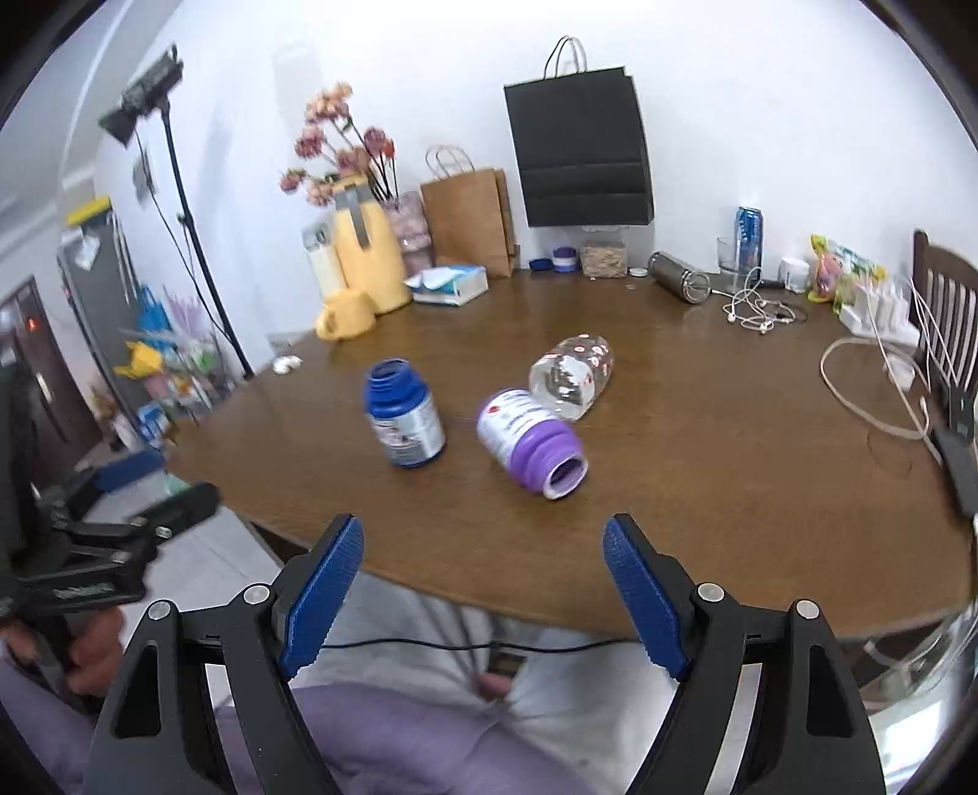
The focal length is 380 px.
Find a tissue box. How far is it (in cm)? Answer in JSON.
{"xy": [453, 285], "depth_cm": 69.4}
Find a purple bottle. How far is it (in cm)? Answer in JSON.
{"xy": [538, 448], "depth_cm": 28.3}
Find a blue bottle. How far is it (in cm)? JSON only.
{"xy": [398, 404], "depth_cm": 33.2}
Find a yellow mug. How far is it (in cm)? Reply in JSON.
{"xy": [348, 313], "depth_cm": 68.2}
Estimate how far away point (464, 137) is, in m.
0.709
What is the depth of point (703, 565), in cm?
22.3
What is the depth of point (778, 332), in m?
0.457
